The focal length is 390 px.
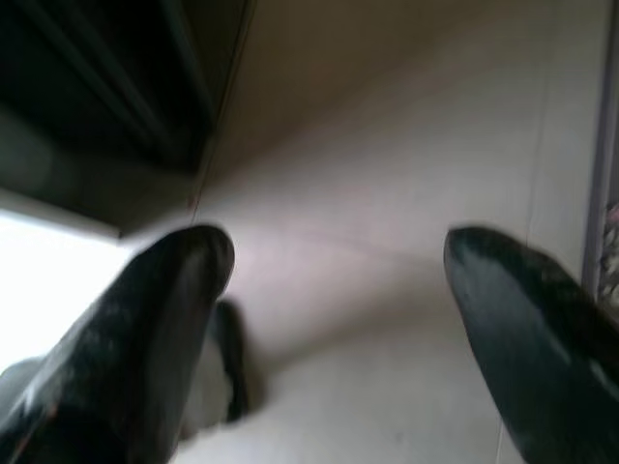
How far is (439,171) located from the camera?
0.749 meters

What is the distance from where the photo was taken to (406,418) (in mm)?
610

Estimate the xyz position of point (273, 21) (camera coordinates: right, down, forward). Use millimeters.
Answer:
(-73, -419, 797)

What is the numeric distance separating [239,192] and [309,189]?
0.127m

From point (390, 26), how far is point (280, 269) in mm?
575

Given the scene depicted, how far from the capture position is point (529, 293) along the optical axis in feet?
0.217

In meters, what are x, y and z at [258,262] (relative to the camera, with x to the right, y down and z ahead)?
(-0.081, 0.058, 0.634)

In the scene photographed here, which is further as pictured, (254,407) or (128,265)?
(254,407)

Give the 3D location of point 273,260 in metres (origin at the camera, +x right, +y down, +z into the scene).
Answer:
(-0.058, 0.055, 0.635)

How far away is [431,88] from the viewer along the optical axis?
2.675 feet

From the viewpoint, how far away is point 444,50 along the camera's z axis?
82.7 centimetres

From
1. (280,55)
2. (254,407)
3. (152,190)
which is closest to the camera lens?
(254,407)

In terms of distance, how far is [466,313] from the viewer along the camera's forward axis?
91 millimetres

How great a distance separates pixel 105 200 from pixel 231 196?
0.217 metres

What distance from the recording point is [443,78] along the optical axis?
2.690 feet

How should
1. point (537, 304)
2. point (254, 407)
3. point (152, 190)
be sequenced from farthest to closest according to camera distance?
point (152, 190), point (254, 407), point (537, 304)

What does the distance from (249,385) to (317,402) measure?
11.0 cm

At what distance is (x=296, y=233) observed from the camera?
66.0 centimetres

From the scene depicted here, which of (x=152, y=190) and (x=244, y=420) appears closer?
(x=244, y=420)

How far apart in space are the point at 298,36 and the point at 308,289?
524mm

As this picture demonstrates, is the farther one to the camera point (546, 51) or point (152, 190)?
point (546, 51)

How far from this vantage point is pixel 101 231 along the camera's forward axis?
604 mm

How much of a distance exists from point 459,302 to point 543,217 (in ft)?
2.424
